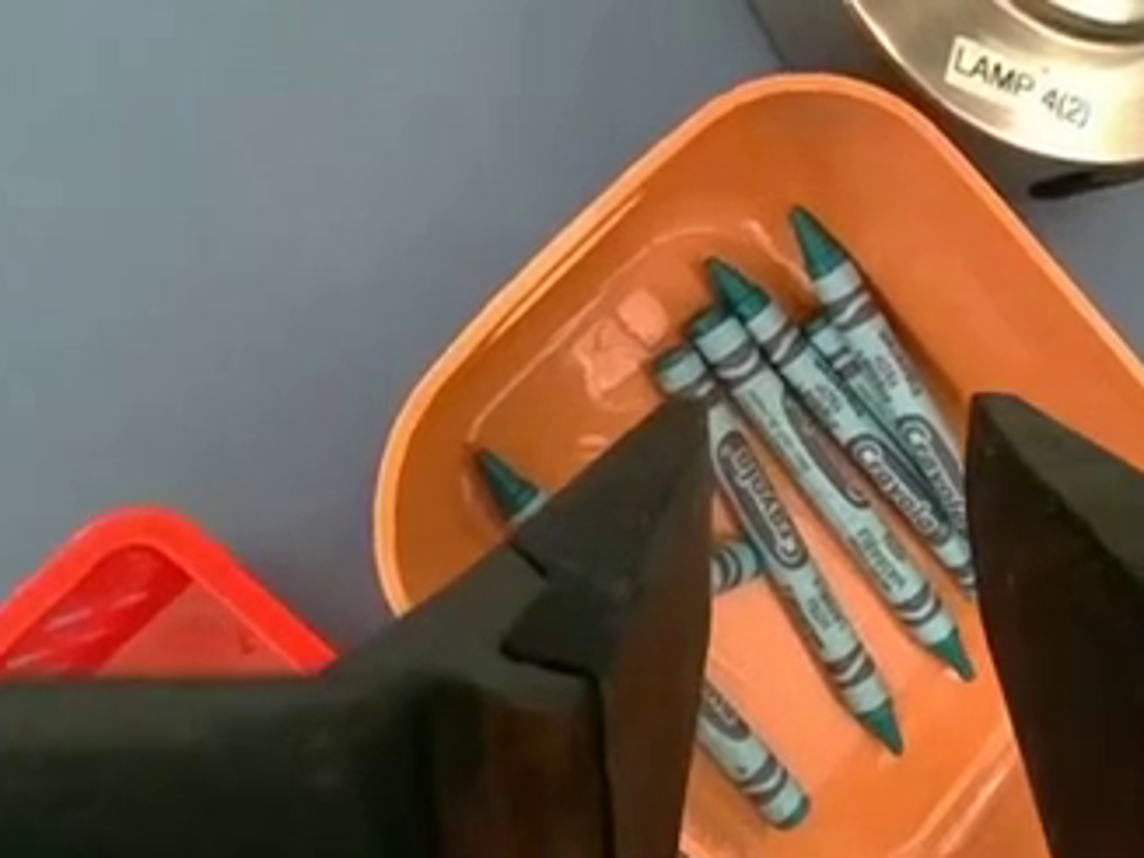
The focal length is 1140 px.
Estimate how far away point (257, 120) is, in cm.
19.8
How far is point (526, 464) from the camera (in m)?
0.21
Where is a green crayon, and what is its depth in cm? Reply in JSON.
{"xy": [911, 414], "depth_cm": 22.1}
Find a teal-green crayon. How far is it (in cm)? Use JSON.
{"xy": [729, 744], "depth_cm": 20.8}
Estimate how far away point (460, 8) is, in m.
0.21
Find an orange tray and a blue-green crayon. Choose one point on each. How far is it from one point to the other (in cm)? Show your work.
Orange tray: pixel (918, 835), depth: about 22.2 cm
Blue-green crayon: pixel (771, 404), depth: about 21.3 cm
Difference in the image plane: about 9.0 cm
Depth difference = 22.2 - 21.3 = 0.9 cm
Distance = sqrt(difference in the image plane^2 + depth difference^2) = sqrt(9.0^2 + 0.9^2) = 9.0 cm
